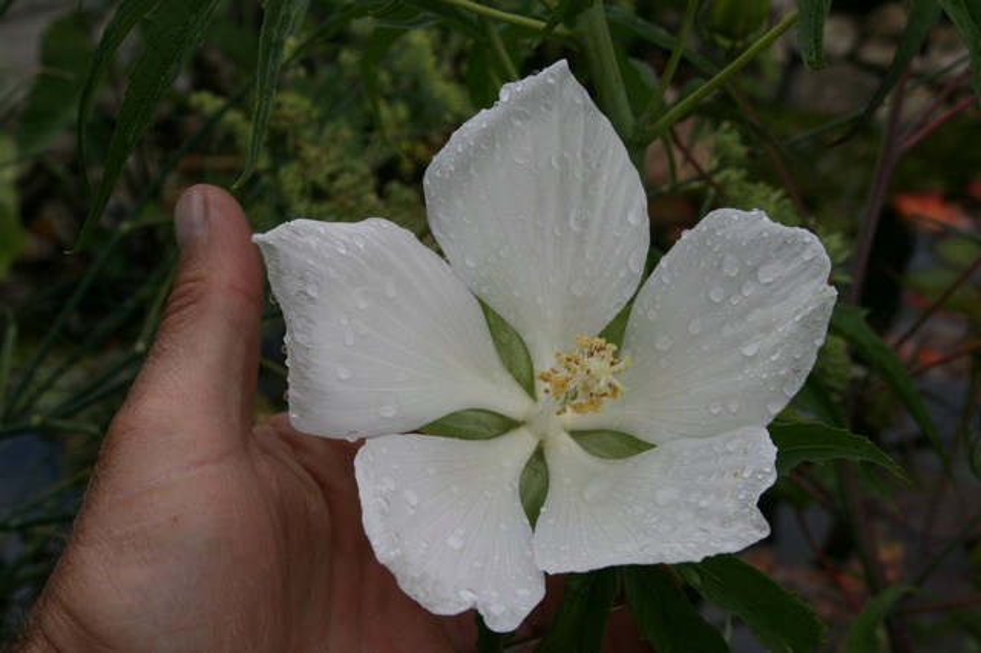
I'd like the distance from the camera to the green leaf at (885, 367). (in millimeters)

506 mm

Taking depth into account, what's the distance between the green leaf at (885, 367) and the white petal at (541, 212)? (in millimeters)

118 mm

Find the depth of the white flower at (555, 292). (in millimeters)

471 mm

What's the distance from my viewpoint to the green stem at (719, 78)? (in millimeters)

443 mm

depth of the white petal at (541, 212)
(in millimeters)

458 mm

